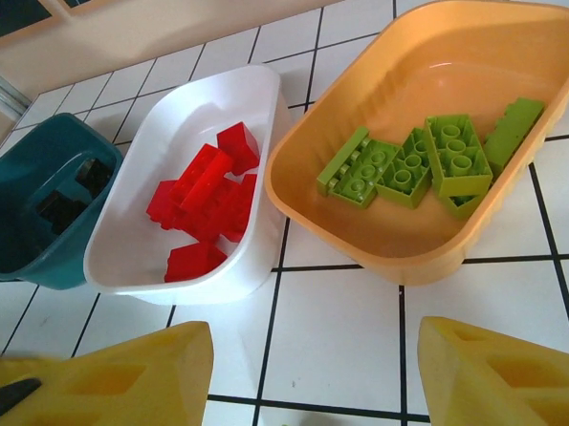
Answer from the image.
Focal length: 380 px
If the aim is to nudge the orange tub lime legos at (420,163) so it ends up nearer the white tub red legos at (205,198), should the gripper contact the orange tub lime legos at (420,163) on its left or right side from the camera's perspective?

right

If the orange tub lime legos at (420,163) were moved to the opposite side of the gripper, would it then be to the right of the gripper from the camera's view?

no

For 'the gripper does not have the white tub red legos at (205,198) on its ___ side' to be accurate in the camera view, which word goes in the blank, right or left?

right

